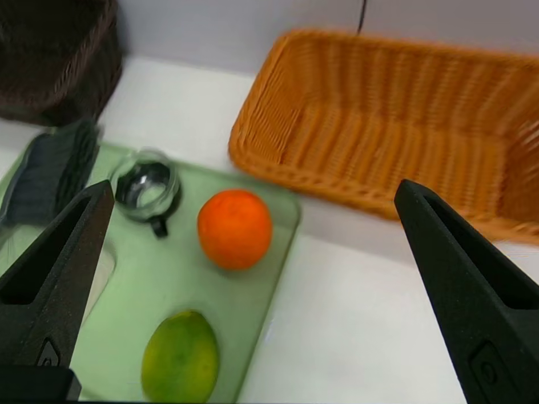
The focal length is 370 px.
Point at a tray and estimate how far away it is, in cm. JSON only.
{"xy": [165, 281], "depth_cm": 39.2}
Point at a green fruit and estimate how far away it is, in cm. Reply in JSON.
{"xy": [181, 363], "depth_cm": 29.3}
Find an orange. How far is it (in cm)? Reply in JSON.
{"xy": [234, 217], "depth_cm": 33.4}
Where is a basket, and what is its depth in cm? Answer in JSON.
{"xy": [16, 57], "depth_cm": 61.3}
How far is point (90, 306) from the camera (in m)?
0.388
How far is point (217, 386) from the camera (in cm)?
33.5
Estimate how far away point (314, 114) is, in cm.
45.6
